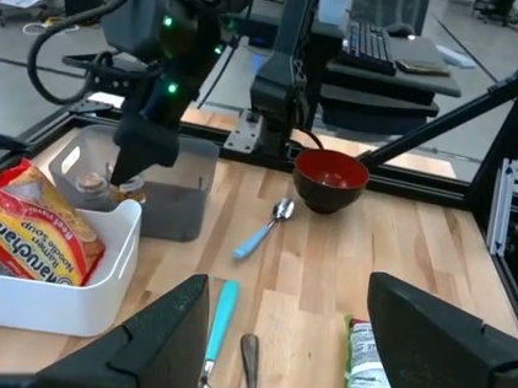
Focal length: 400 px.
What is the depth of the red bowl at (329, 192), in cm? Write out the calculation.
Physical size ≈ 11.0 cm
Edges: (295, 181), (367, 181)
Size in the image = 367 - 295 = 72 px
Depth = focal length * physical size / size in the image = 400 * 11.0 / 72 = 61.1 cm
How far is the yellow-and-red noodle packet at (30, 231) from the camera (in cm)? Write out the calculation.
Physical size ≈ 9.0 cm
Edges: (1, 261), (63, 199)
Size in the image = sqrt((63 - 1)^2 + (261 - 199)^2) = 88 px
Depth = focal length * physical size / size in the image = 400 * 9.0 / 88 = 40.9 cm
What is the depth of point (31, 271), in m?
0.36
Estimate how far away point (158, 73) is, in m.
0.40
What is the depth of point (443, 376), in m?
0.07
